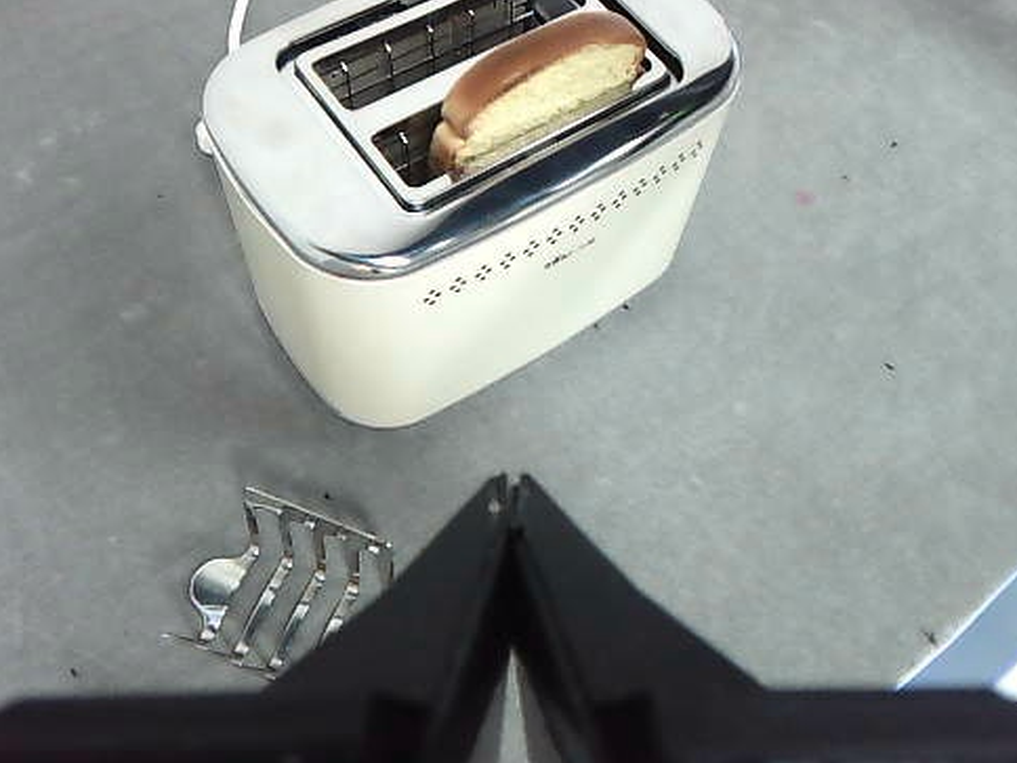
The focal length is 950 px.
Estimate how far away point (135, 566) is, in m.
0.498
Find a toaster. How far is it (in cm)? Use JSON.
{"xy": [412, 282], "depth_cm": 40.4}
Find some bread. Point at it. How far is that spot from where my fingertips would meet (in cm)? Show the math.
Where the fingertips would meet: at (509, 506), depth ≈ 13.3 cm
Bread: at (580, 62), depth ≈ 41.1 cm
Forward = object depth − fingertip depth = 41.1 − 13.3 = 27.8 cm
Right of the fingertips ≈ 3.1 cm
Down from the fingertips ≈ -13.6 cm
Distance = √(forward² + right² + down²) = √(27.8² + 3.1² + (-13.6)²) = 31.1 cm
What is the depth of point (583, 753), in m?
0.077
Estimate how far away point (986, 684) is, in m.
0.500
